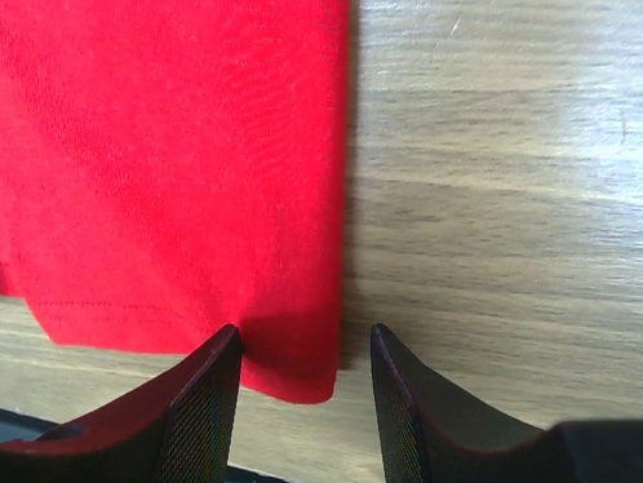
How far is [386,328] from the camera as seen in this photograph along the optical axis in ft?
0.462

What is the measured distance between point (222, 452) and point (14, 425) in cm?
17.5

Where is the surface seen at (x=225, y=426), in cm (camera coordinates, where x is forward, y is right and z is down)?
(12.2, -2.4, 4.6)

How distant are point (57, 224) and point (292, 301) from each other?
3.28 inches

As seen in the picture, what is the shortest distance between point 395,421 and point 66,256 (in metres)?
0.125

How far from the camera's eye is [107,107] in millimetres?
143

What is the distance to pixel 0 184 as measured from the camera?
16.6cm

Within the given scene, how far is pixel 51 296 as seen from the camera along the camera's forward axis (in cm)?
17.6

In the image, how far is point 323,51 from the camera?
0.118 m

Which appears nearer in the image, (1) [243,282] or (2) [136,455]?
(2) [136,455]

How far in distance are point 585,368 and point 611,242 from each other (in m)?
0.037

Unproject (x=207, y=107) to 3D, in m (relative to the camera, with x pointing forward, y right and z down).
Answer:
(0.134, -0.030, -0.035)

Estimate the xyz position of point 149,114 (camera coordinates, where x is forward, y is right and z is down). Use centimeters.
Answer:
(14.0, -4.7, -3.5)

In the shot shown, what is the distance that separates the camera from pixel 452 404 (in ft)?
0.282

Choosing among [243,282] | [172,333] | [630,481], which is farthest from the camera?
[172,333]

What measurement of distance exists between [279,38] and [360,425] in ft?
0.396

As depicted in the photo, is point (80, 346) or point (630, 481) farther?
point (80, 346)

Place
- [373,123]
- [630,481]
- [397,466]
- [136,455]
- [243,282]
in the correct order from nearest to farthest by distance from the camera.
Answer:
1. [630,481]
2. [136,455]
3. [397,466]
4. [373,123]
5. [243,282]

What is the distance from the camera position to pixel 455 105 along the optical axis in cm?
11.8

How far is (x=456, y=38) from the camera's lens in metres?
0.112

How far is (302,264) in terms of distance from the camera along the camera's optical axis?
0.140 meters

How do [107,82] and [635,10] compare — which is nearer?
[635,10]
